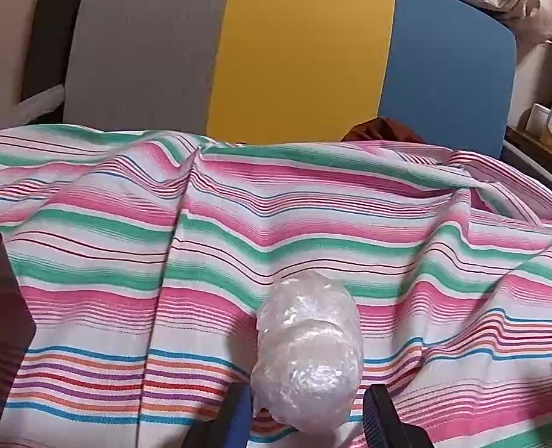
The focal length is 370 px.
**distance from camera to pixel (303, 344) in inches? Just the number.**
4.5

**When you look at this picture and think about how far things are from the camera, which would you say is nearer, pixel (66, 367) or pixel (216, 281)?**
pixel (66, 367)

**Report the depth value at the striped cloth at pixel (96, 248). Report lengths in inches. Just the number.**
8.0

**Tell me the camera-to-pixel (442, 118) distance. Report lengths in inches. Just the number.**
32.2

